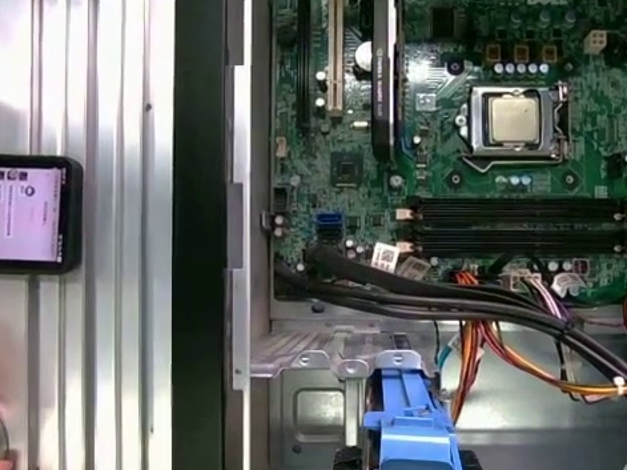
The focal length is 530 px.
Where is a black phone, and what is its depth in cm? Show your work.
Position in the image: (15, 204)
Endpoints: (15, 155), (15, 272)
Apparent span = 272 − 155 = 117 px
Actual span ≈ 7.9 cm
Distance = focal length × actual span ÷ apparent span = 530 × 7.9 ÷ 117 = 35.8 cm
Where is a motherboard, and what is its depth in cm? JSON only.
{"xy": [461, 76], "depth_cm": 34.4}
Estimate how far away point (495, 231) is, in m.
0.337
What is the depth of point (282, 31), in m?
0.341
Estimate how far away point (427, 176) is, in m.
0.342
